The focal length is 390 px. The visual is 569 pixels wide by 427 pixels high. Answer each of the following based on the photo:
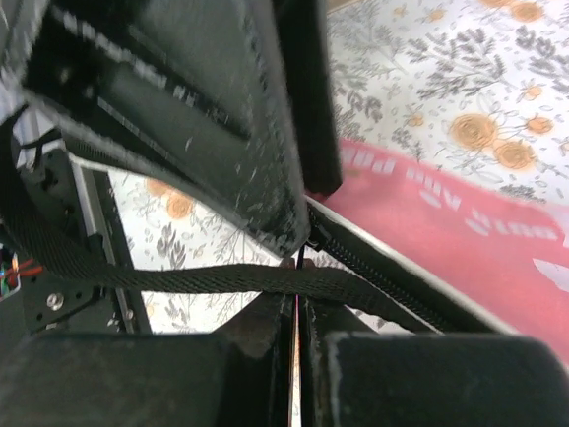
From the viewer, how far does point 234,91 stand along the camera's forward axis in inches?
3.70

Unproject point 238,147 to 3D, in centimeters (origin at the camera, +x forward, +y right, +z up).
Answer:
(10.0, -1.2, 1.7)

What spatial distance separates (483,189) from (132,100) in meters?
0.29

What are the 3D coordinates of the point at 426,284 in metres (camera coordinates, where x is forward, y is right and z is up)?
(0.112, 0.042, -0.021)

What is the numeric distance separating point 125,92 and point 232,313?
0.25 metres

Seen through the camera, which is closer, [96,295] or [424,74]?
[96,295]

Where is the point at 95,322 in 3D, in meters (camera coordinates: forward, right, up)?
(0.346, -0.168, -0.097)

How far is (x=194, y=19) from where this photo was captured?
0.09 meters

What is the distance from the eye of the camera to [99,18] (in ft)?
0.30

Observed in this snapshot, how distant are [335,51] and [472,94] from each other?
15.2cm

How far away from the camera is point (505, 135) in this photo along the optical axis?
0.33 meters

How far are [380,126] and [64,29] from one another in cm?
31.6

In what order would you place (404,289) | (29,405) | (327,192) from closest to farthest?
(29,405)
(404,289)
(327,192)

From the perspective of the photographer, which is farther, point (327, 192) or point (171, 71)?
point (327, 192)

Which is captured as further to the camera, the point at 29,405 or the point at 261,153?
the point at 261,153

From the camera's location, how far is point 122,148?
0.10 meters

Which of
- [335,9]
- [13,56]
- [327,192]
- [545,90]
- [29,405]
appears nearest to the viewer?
[29,405]

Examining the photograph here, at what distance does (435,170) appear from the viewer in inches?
13.09

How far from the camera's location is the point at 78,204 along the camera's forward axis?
0.41 meters

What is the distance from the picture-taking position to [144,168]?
0.10 metres

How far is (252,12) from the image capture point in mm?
84

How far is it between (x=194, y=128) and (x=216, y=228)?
0.874 ft

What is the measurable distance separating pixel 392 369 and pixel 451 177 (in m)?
0.33
